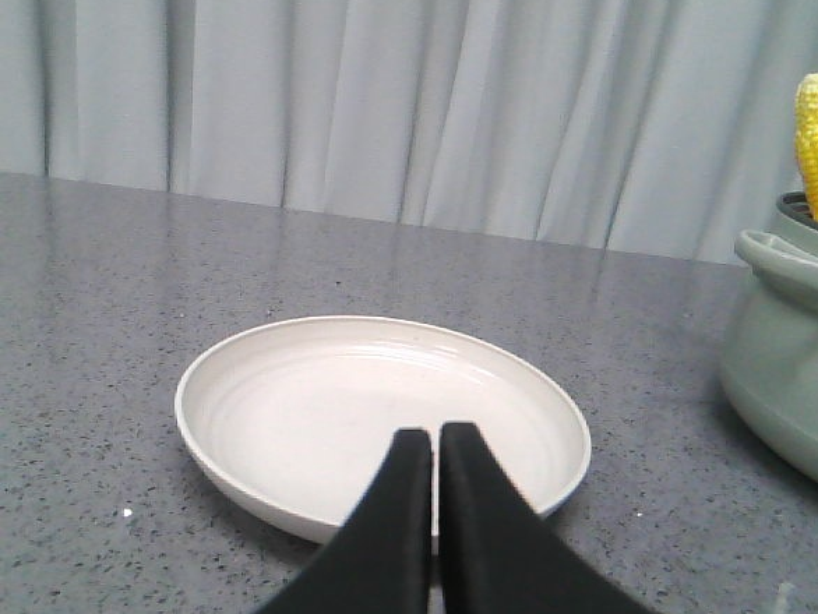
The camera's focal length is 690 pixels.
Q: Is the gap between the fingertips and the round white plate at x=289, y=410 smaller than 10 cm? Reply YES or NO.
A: NO.
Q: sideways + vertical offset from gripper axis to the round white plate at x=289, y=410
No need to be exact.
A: It's 0.07 m left and 0.11 m down in the gripper's frame.
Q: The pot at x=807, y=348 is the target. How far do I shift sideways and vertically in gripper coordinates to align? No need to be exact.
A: The in-plane displacement from the gripper axis to the pot at x=807, y=348 amounts to 0.19 m right and 0.08 m down.
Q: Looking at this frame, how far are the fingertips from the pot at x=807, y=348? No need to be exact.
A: The gap is 0.30 m.
